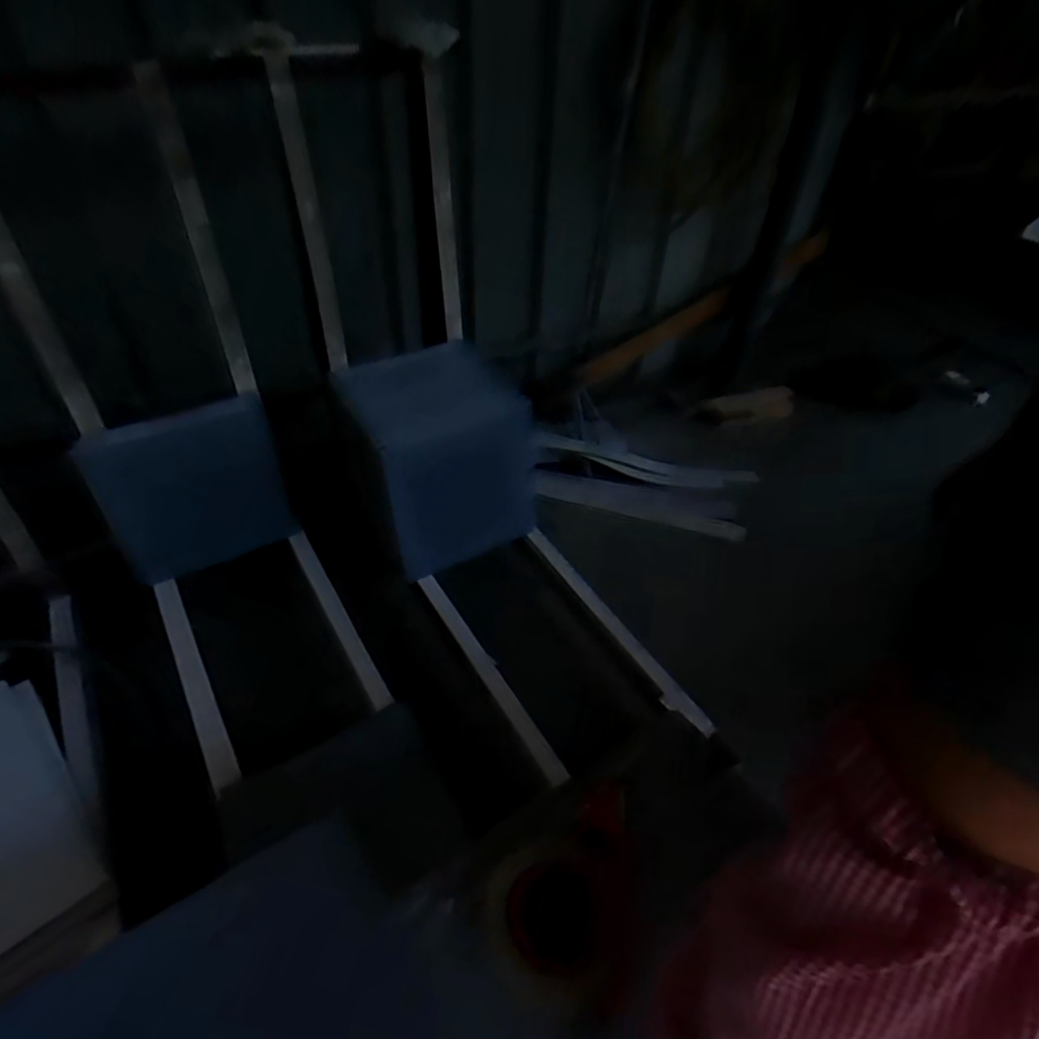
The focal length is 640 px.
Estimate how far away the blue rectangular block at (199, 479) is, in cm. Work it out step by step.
Edges: (97, 505), (276, 451)
Actual size ≈ 36.2 cm
Apparent size = √((276 - 97)² + (505 - 451)²) = 187 px
Depth = focal length × actual size / apparent size = 640 × 36.2 / 187 = 123.9 cm
